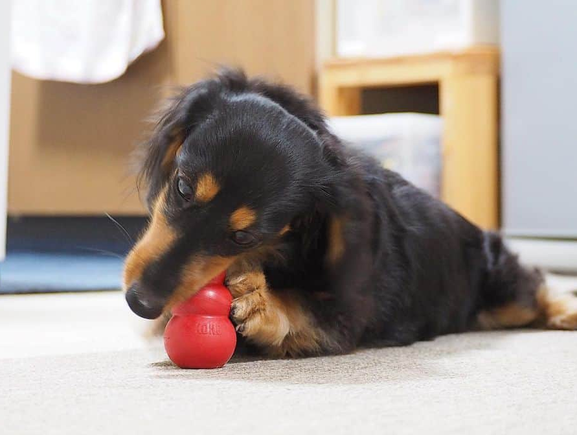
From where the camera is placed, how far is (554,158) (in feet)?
11.2

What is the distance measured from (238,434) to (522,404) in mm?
385

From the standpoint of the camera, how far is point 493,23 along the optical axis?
12.2ft

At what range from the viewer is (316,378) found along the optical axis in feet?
4.05

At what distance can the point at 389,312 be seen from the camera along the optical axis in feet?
5.22

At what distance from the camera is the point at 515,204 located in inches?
139

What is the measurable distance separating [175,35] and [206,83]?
192 centimetres

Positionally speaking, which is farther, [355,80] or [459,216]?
[355,80]

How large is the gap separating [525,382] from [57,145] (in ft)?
9.00

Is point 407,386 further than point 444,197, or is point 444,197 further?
point 444,197

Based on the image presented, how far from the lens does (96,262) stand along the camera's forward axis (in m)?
3.37

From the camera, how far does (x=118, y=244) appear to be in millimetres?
4023

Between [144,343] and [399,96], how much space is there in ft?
9.34

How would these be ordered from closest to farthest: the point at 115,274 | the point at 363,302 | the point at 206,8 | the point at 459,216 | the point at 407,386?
the point at 407,386
the point at 363,302
the point at 459,216
the point at 115,274
the point at 206,8

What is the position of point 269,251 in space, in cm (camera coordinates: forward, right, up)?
(143, -3, -6)

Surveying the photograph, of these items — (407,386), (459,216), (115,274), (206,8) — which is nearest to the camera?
(407,386)

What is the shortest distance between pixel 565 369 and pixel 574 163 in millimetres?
2146

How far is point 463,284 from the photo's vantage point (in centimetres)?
181

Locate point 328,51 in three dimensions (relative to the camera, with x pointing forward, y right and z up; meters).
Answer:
(4.01, 0.18, 0.74)

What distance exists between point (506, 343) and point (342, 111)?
7.60 feet

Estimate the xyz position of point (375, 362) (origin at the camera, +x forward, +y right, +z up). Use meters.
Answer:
(1.41, 0.14, -0.23)

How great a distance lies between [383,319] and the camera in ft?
5.17

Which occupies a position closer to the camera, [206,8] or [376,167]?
[376,167]
